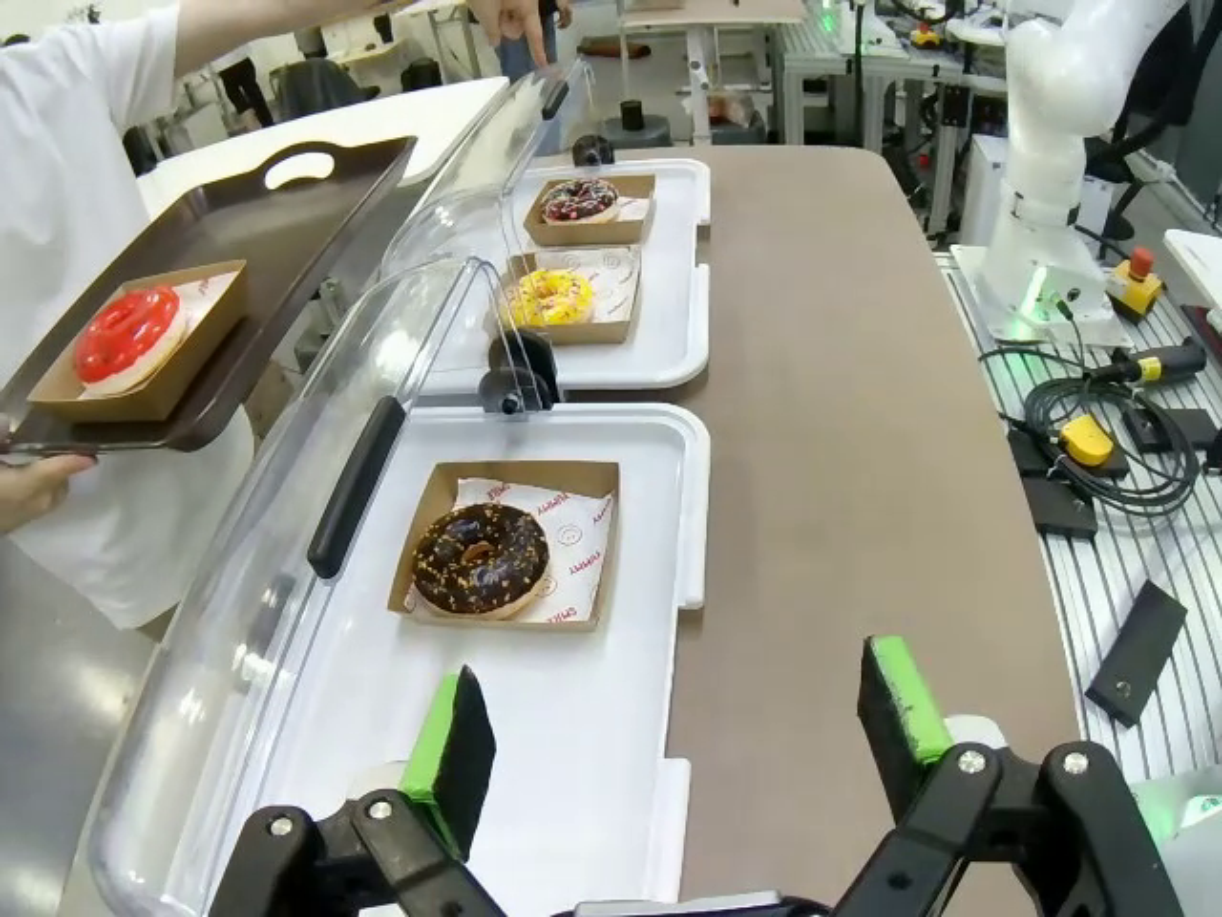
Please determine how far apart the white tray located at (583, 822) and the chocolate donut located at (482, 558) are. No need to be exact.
That's roughly 18 centimetres.
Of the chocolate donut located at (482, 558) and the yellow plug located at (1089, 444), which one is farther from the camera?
The yellow plug lies farther out.
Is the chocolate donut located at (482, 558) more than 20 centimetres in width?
no
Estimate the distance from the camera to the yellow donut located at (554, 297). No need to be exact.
65 centimetres or so.
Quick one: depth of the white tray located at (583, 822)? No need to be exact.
35 centimetres, roughly.
